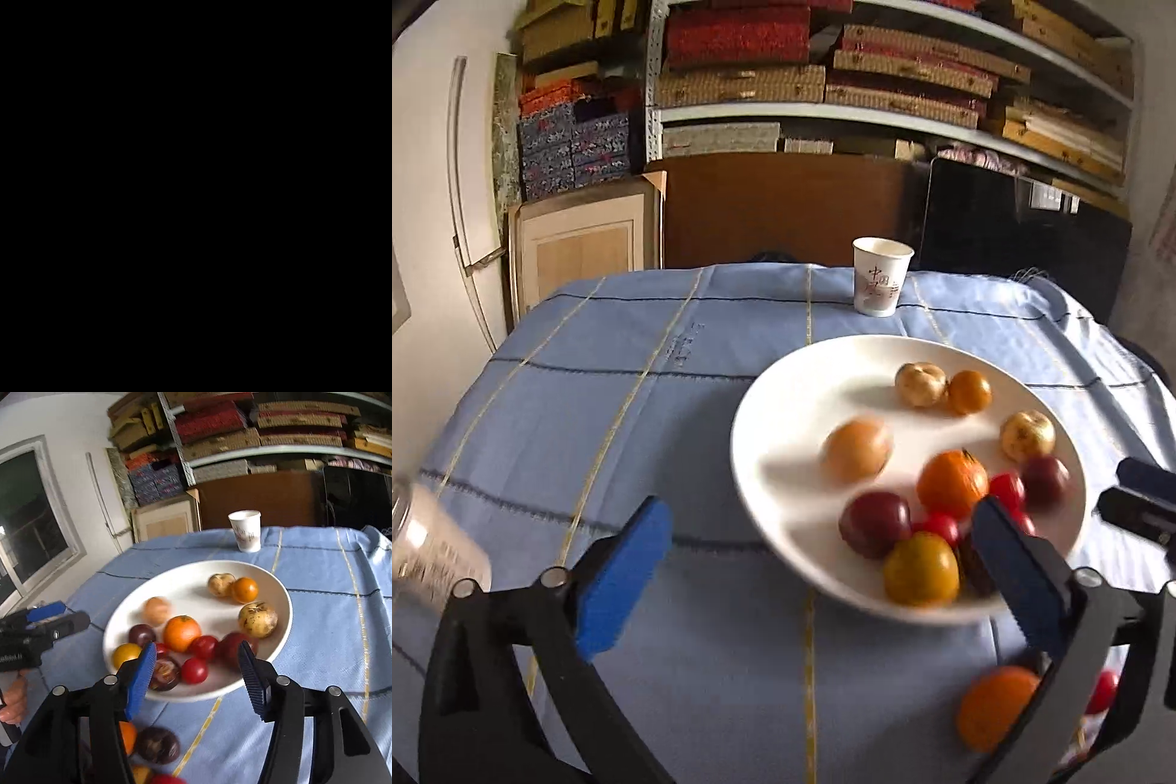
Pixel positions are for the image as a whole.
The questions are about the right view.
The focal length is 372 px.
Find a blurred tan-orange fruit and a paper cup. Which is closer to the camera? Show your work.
Blurred tan-orange fruit: at (858, 450), depth ~ 22.3 cm
Paper cup: at (881, 284), depth ~ 41.6 cm
Depths: 22.3 < 41.6
Closer: blurred tan-orange fruit
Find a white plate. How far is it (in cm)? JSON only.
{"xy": [766, 417], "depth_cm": 26.1}
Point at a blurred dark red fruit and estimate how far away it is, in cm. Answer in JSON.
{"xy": [1046, 480], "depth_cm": 21.1}
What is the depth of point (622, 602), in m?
0.073
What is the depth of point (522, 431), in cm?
24.8
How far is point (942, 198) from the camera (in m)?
1.024
